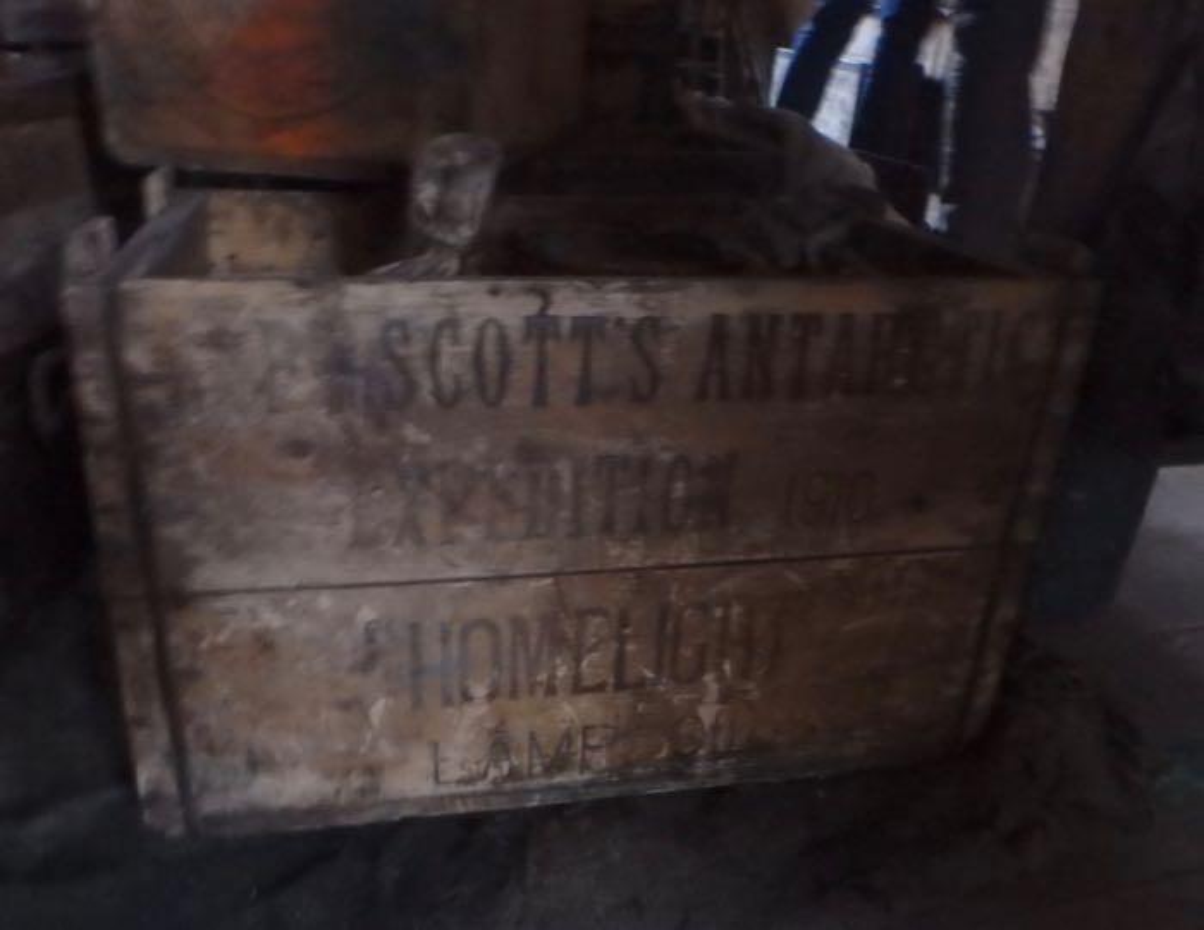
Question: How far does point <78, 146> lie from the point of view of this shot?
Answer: Approx. 1177 millimeters

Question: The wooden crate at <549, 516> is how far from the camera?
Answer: Approx. 955 millimeters

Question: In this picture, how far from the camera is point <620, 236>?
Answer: Approx. 1156 millimeters

